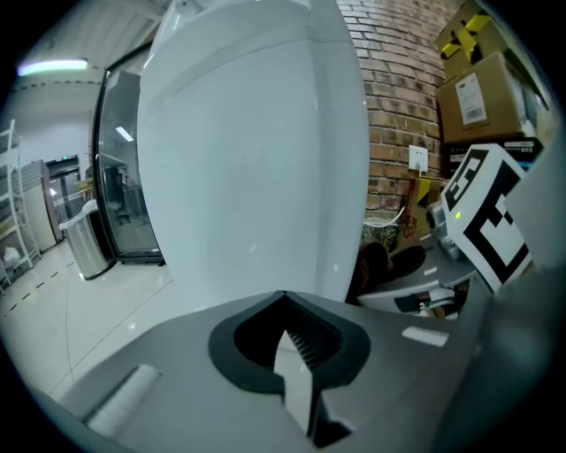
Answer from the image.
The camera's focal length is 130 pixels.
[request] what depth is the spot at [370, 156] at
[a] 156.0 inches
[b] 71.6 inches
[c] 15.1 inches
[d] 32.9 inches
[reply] [c]
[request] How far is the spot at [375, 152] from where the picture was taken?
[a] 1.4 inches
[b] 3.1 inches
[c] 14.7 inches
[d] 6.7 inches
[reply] [c]
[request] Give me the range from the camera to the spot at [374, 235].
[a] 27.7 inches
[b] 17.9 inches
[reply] [b]
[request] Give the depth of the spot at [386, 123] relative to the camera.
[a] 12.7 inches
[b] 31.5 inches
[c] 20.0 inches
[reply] [a]
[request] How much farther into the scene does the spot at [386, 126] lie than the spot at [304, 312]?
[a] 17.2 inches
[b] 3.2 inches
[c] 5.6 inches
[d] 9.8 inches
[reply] [d]
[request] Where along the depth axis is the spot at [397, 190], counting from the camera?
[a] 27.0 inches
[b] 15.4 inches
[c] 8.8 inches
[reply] [b]
